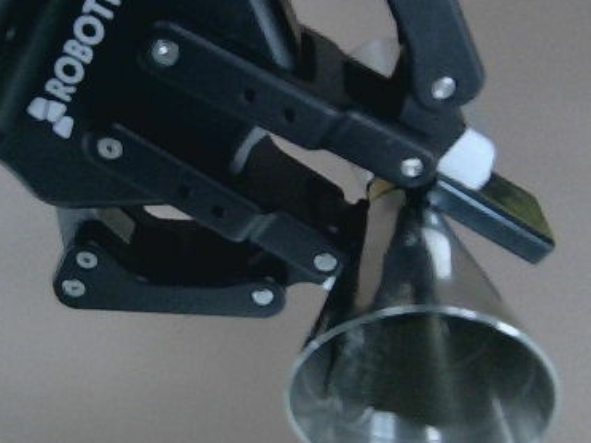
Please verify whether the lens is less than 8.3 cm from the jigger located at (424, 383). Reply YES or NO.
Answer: NO.
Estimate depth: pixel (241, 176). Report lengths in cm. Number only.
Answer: 16.4
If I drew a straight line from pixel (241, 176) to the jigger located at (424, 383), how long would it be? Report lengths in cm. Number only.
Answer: 6.0
